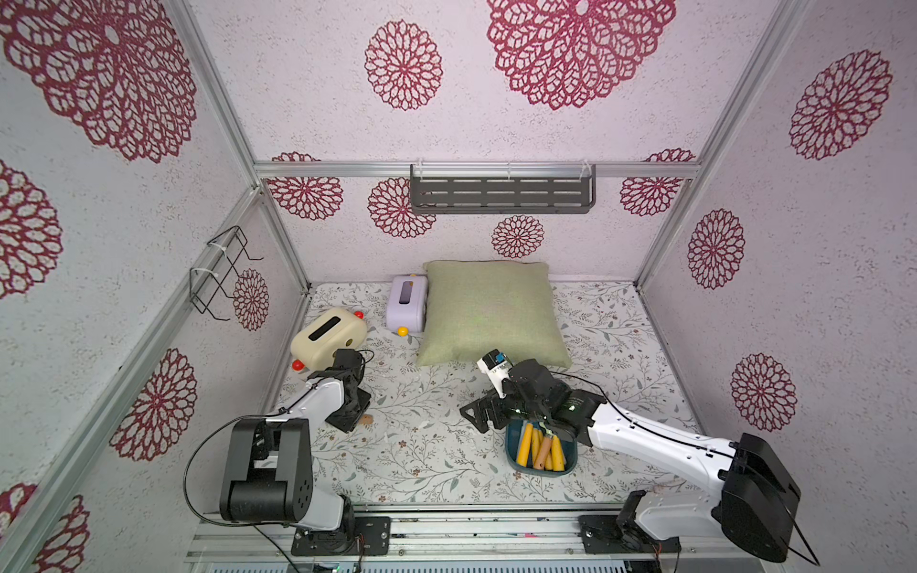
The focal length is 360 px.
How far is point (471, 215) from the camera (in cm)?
108.6
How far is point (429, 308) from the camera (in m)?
1.072
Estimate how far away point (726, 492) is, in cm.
41.9
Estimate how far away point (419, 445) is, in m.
0.887
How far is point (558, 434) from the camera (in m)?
0.597
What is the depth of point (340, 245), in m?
1.153
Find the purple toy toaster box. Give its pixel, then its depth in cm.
(408, 298), 106.1 cm
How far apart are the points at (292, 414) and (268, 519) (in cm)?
13.1
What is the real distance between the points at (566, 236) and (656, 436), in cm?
79.7
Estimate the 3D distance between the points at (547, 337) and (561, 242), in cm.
37.4
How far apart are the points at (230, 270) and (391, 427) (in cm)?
53.8
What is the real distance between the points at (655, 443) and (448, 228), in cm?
83.7
